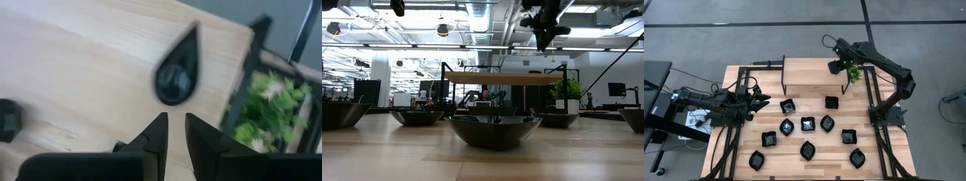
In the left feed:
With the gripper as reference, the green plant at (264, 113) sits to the right.
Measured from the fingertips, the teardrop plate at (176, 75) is eight centimetres away.
